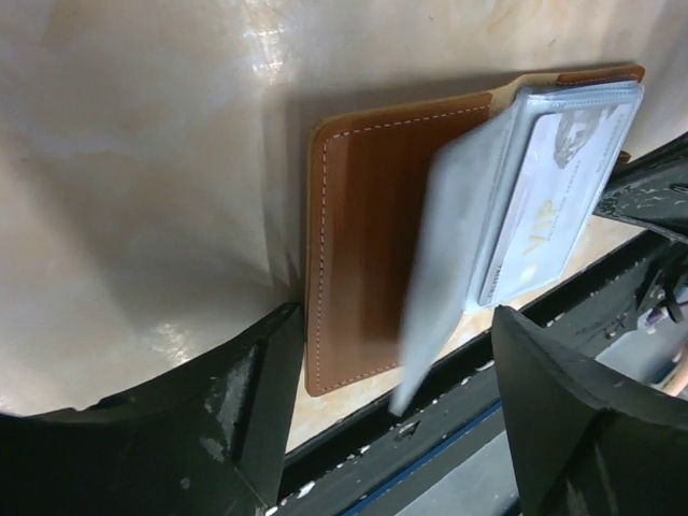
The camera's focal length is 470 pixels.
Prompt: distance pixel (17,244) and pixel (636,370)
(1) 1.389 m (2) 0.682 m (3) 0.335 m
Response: 2

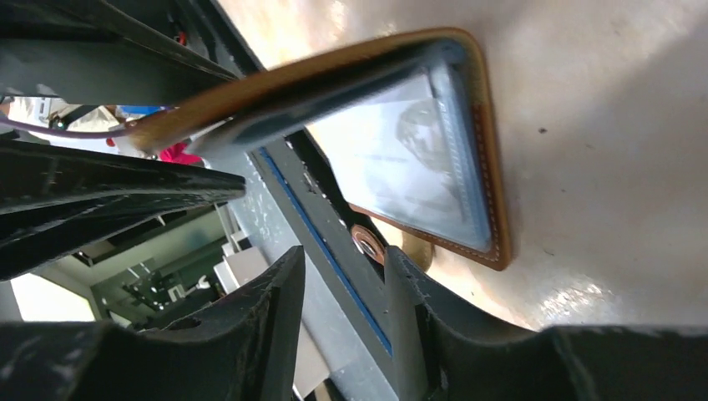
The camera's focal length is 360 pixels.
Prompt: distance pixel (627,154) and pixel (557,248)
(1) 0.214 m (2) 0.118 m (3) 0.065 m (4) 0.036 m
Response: 4

